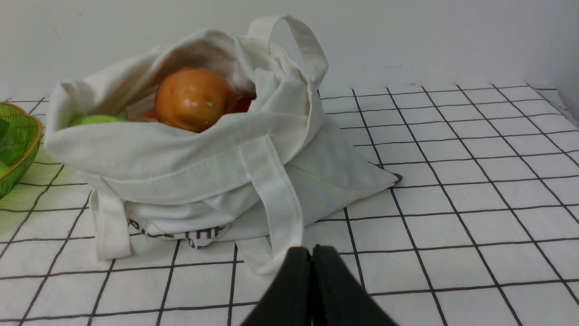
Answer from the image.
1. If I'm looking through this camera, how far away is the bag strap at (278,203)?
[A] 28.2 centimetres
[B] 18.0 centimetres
A
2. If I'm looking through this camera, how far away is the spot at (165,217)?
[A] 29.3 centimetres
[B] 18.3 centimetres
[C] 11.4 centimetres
A
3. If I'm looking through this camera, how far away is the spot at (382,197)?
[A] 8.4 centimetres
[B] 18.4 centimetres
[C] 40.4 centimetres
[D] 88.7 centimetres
C
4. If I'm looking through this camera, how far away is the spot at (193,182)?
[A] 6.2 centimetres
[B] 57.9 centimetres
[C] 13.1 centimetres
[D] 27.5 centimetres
D
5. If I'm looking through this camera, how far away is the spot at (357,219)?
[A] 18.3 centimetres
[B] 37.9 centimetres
B
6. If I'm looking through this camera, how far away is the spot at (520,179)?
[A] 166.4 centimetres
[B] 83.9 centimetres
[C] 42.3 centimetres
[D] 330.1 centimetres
C
